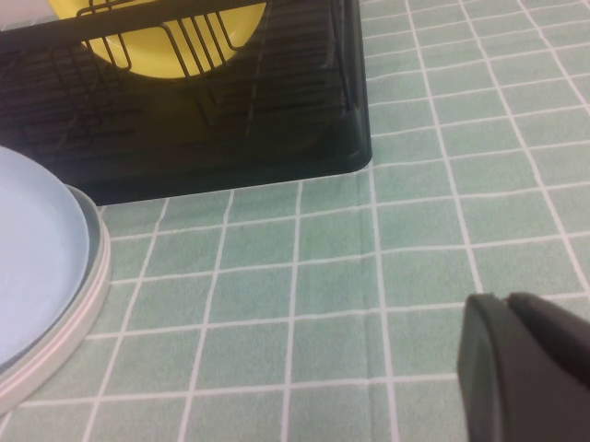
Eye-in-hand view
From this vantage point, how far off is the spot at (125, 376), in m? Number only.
0.277
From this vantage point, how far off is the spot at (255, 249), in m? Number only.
0.327
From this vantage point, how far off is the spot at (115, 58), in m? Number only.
0.446
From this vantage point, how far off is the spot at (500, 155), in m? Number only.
0.340
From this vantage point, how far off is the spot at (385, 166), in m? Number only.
0.358
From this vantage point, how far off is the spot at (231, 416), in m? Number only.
0.245
